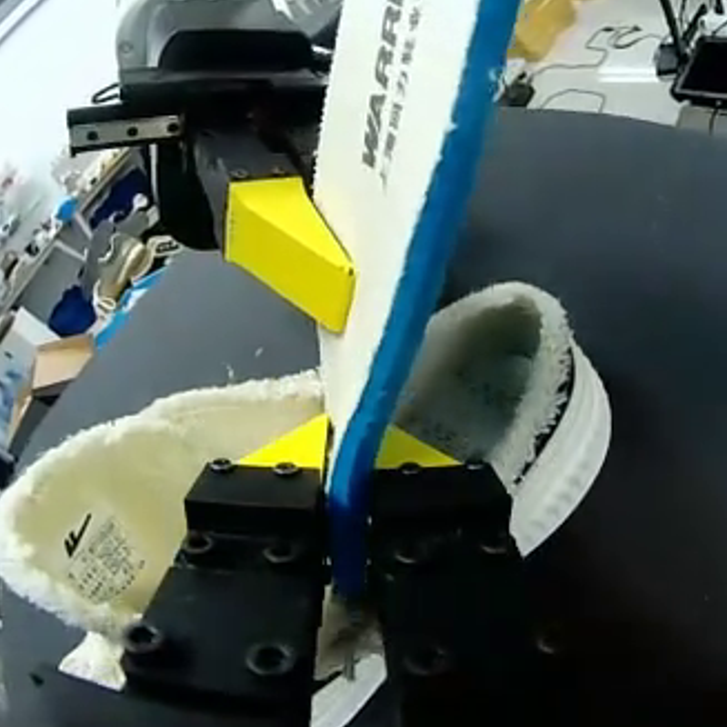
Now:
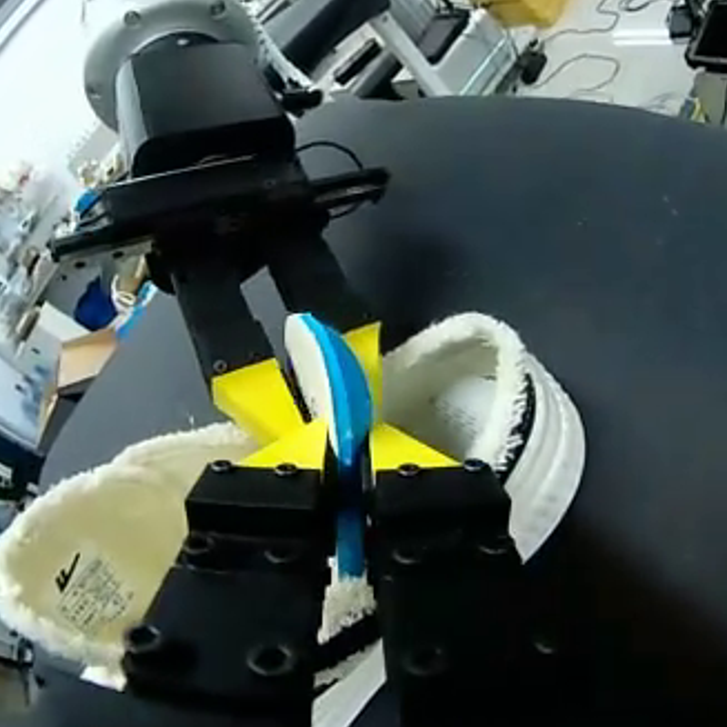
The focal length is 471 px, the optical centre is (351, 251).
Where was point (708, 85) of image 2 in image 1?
[692, 118]
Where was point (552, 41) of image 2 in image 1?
[540, 74]
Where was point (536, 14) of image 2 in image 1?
[526, 47]
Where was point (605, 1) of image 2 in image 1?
[595, 37]
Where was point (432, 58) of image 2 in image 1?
hidden
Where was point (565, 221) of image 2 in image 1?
[565, 212]
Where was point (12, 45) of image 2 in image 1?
[6, 46]
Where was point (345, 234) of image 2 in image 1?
hidden
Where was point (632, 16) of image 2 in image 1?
[620, 53]
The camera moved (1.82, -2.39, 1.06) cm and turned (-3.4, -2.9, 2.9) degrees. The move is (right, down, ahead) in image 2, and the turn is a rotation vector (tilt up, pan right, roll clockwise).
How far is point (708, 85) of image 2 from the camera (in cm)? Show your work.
Match in image 1: (692, 118)
Lens distortion: too large to triangulate
Depth by eye ≈ 68.8 cm
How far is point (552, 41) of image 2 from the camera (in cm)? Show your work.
Match in image 1: (540, 74)
Lens distortion: too large to triangulate
Depth by eye ≈ 171.3 cm
